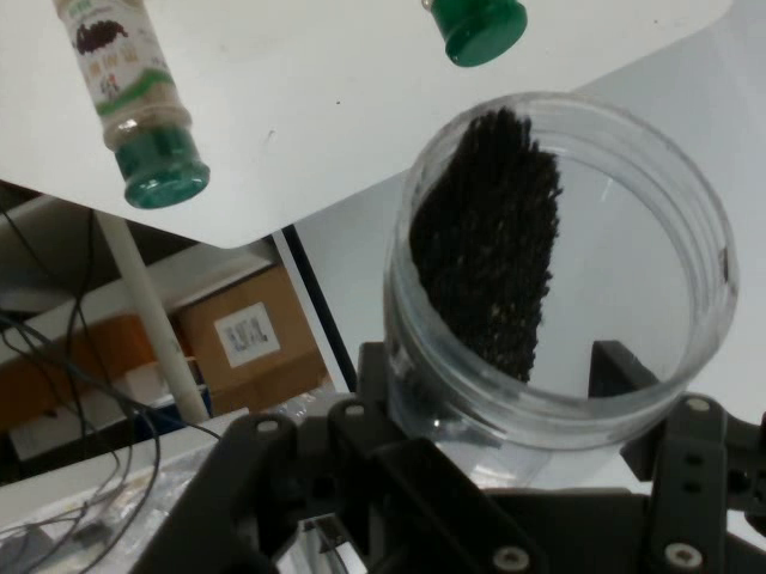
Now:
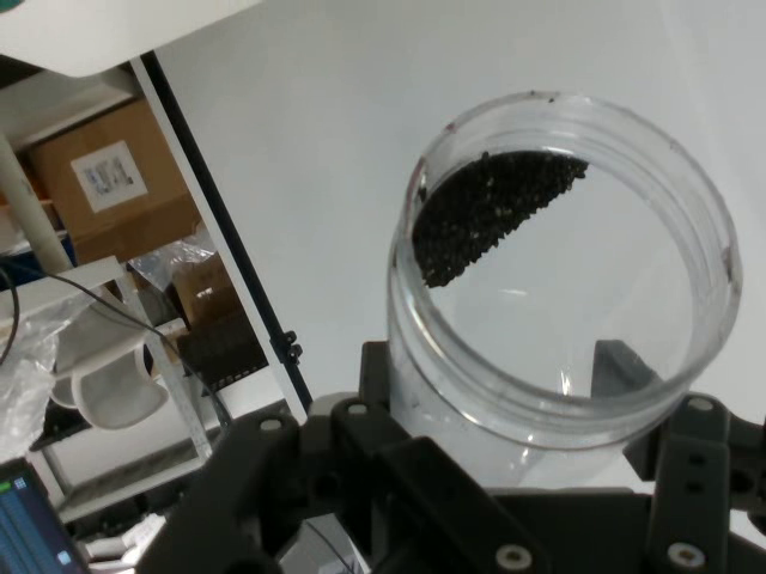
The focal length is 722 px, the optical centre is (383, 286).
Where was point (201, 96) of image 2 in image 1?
[332, 261]
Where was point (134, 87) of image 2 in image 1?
[274, 256]
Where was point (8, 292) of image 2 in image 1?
[152, 441]
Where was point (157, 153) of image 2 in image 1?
[290, 313]
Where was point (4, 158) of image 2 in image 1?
[157, 320]
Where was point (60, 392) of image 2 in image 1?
hidden
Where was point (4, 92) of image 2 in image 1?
[163, 262]
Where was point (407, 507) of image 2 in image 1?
on the gripper
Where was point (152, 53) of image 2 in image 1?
[292, 226]
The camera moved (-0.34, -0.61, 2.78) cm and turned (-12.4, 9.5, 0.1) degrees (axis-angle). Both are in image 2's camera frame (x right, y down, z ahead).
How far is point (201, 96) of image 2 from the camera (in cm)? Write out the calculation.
Match in image 1: (332, 261)
Lens distortion: small
Corrected for the turn = (332, 261) rotated by (12.4, -9.5, -0.1) degrees = (205, 98)
Parallax in x = 205 - 201 = 4 px, too small to triangulate
Estimated depth ≈ 104.1 cm
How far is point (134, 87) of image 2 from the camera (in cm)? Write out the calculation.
Match in image 1: (274, 256)
Lens distortion: small
Corrected for the turn = (274, 256) rotated by (12.4, -9.5, -0.1) degrees = (141, 91)
Parallax in x = 141 - 134 = 7 px, too small to triangulate
Estimated depth ≈ 122.4 cm
